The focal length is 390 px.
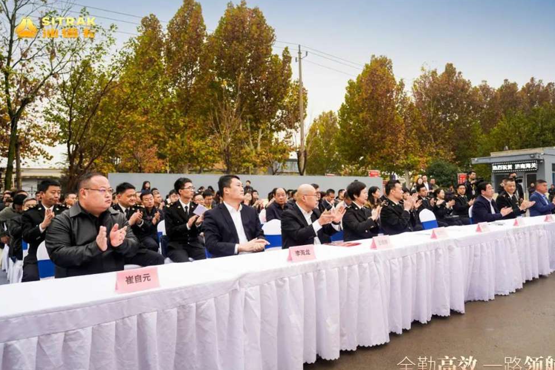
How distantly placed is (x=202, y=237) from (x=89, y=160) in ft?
38.2

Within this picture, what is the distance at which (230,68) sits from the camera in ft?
72.1

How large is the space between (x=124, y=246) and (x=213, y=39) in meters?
21.5

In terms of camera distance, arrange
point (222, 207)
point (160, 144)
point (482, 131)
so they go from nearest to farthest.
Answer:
1. point (222, 207)
2. point (160, 144)
3. point (482, 131)

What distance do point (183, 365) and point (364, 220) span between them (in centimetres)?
264

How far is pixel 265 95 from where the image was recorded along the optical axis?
22.4m

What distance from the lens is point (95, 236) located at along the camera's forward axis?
2591mm

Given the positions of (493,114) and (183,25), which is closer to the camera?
(183,25)

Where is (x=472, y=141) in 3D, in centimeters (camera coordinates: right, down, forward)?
(1584, -354, 3194)

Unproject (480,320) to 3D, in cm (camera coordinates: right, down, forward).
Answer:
(184, 123, 356)

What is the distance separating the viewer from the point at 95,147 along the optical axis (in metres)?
14.0

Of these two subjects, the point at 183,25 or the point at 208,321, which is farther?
the point at 183,25

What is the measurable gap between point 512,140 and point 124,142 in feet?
86.1

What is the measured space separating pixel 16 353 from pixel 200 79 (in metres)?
21.6

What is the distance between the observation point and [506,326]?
11.2 ft

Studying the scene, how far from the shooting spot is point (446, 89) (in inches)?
1221

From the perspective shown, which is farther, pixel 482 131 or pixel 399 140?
pixel 482 131

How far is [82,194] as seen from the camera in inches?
100

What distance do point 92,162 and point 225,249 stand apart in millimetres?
12402

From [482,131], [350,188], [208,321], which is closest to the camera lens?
[208,321]

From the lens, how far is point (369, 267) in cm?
297

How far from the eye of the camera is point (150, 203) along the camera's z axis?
209 inches

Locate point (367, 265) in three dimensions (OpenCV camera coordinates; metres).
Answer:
(0.68, 0.61, 2.94)
